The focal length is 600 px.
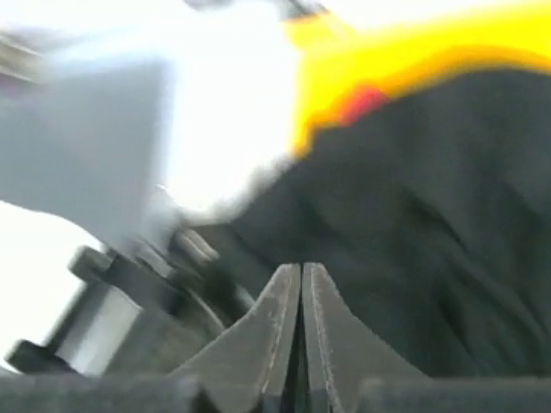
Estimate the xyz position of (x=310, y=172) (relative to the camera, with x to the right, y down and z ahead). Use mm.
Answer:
(20, -19, 336)

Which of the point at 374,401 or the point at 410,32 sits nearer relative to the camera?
the point at 374,401

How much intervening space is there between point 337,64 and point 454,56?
3.12 inches

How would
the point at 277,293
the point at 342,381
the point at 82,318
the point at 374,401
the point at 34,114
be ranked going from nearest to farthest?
the point at 374,401
the point at 342,381
the point at 277,293
the point at 82,318
the point at 34,114

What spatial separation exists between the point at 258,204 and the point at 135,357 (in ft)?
0.358

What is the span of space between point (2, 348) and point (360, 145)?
0.203 metres

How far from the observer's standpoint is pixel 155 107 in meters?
0.508

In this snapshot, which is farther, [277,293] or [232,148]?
[232,148]

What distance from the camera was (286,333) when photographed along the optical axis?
0.097 m

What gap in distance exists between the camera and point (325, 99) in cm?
41.2

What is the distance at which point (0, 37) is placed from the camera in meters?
0.586

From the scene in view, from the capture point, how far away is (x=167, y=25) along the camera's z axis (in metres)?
0.545

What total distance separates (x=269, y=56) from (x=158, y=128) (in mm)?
108

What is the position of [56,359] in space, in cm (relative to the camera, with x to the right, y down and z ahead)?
(-9.3, 6.5, 25.8)

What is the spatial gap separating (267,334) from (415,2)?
459mm

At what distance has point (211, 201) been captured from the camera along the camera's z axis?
44.8 centimetres

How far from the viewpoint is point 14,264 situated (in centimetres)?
25.6

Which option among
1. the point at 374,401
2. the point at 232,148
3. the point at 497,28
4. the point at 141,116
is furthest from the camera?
the point at 141,116

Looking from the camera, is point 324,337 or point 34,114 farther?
point 34,114

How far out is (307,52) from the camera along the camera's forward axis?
39.7cm

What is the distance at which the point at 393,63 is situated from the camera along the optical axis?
1.324ft

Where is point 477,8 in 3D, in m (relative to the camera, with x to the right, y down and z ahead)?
(0.126, -0.123, 0.363)

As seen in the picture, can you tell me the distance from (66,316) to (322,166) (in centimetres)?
15.5
